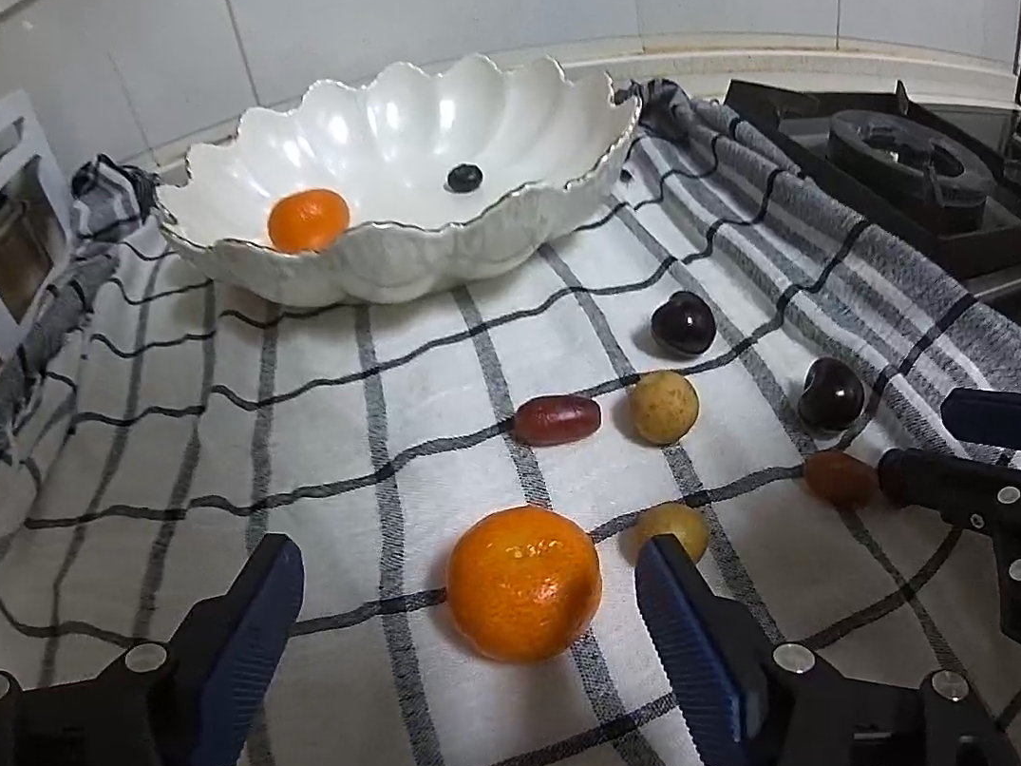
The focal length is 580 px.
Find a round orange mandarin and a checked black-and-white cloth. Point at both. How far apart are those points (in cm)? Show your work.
Round orange mandarin: pixel (523, 582), depth ≈ 14.5 cm
Checked black-and-white cloth: pixel (323, 705), depth ≈ 15.5 cm
Gap in the image plane ≈ 7.5 cm
Depth gap = 15.5 - 14.5 = 1.0 cm
Straight-line distance = sqrt(gap in the image plane^2 + depth gap^2) = sqrt(7.5^2 + 1.0^2) = 7.6 cm
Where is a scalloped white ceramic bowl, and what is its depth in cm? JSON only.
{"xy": [523, 124], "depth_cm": 38.3}
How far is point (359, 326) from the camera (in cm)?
28.2
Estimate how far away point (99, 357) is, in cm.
29.5
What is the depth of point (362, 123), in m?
0.406
